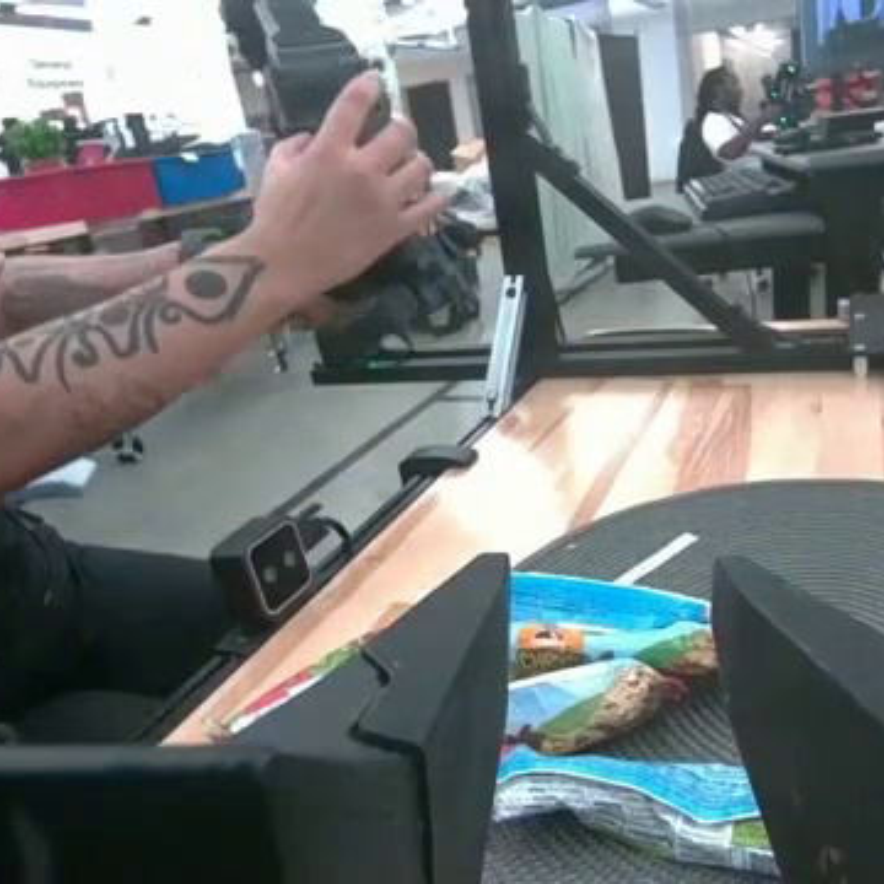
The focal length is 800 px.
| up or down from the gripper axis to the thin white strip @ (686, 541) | down |
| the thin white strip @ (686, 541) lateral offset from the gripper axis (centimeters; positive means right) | 8 |
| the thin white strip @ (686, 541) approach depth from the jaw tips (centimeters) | 33 |
